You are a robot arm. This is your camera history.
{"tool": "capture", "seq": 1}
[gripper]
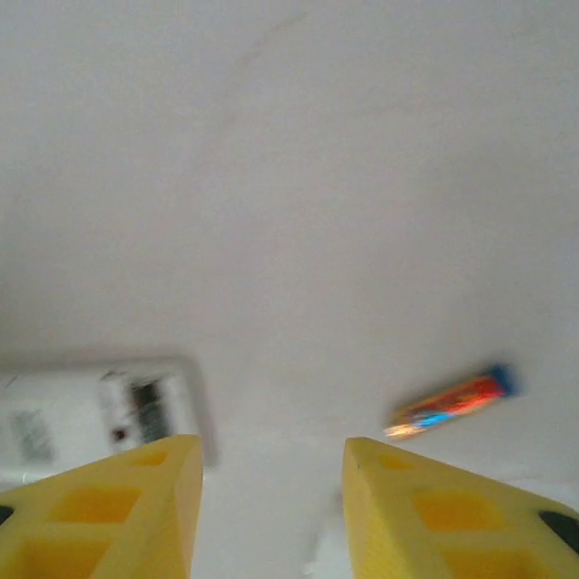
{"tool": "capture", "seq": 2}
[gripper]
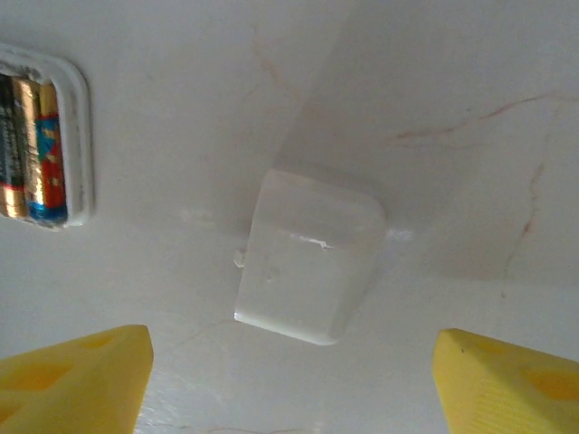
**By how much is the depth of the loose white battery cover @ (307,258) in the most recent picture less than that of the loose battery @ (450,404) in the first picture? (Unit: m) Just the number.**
0.048

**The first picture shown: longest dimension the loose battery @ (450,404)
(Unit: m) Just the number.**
0.045

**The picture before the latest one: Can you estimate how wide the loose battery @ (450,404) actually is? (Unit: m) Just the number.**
0.011

